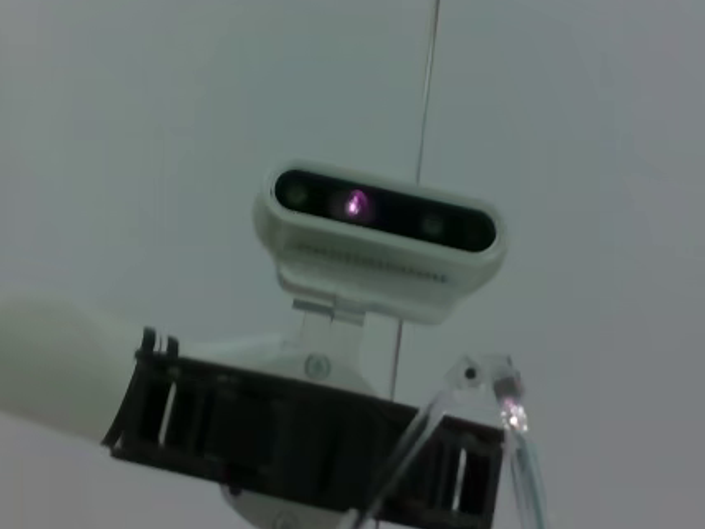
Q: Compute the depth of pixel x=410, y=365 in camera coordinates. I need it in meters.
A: 0.76 m from the camera.
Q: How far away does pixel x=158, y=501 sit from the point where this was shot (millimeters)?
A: I'd say 763 mm.
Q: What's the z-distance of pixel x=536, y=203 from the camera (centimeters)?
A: 77 cm from the camera.
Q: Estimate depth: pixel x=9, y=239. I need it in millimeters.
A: 744 mm, roughly.
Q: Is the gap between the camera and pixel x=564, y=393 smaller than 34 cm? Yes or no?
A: No
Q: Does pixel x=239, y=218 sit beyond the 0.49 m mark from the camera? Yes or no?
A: Yes
